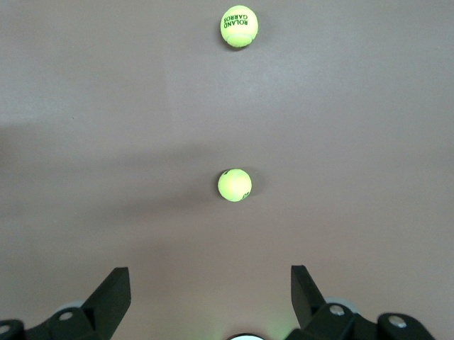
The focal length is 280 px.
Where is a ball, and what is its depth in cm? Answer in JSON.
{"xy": [238, 21], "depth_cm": 48.0}
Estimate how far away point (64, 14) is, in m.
0.511
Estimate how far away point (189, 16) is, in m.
0.518
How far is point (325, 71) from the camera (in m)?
0.548
